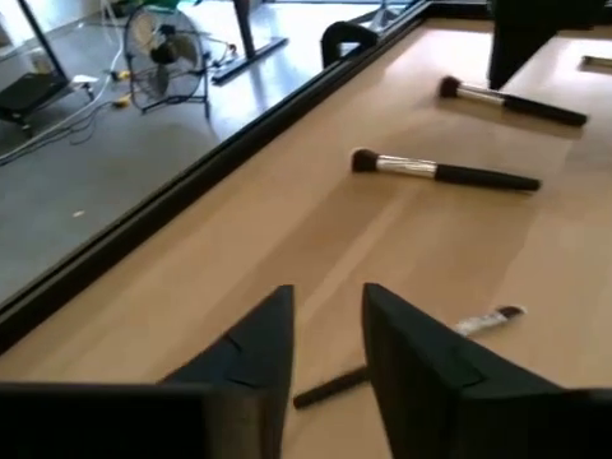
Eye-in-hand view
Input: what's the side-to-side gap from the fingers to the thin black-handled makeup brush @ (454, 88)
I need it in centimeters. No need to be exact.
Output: Probably 16 cm right.
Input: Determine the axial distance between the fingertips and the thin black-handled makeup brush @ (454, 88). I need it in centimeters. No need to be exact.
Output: Looks like 35 cm.
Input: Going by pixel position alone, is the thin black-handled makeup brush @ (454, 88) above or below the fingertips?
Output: In the camera image, the thin black-handled makeup brush @ (454, 88) is above the fingertips.
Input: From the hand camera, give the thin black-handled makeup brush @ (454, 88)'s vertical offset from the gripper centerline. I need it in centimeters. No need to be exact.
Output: 5 cm up relative to the gripper axis.
